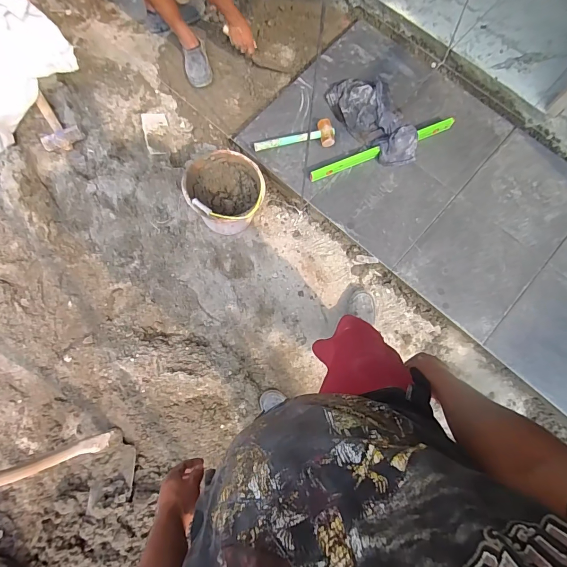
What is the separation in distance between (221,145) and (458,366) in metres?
1.286

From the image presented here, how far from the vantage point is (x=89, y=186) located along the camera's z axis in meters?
1.385

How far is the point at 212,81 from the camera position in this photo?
5.353 feet

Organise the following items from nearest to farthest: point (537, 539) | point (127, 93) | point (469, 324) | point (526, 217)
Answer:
point (537, 539), point (469, 324), point (526, 217), point (127, 93)

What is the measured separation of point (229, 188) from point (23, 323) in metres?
0.933

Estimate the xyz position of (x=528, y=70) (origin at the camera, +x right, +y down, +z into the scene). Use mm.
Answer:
(1069, -929, 1596)

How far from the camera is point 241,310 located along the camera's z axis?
139.6 cm

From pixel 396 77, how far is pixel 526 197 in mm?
746

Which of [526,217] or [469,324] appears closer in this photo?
[469,324]

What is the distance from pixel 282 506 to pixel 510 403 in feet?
4.296

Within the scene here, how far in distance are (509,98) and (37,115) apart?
6.367ft

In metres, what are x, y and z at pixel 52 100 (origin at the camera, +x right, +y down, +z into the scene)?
(-0.873, -0.691, 1.383)

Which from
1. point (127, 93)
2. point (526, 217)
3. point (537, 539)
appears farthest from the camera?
point (127, 93)

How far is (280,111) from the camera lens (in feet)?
5.095

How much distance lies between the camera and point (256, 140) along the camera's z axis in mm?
1495

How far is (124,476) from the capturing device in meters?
1.306

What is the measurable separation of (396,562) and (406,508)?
0.042 m

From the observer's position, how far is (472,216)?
56.02 inches

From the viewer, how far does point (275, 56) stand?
1.670m

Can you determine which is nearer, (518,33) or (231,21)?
(231,21)

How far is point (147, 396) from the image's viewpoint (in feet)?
4.363

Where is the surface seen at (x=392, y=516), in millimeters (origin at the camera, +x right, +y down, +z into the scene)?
(72, 153, 240)

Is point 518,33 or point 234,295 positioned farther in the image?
point 518,33
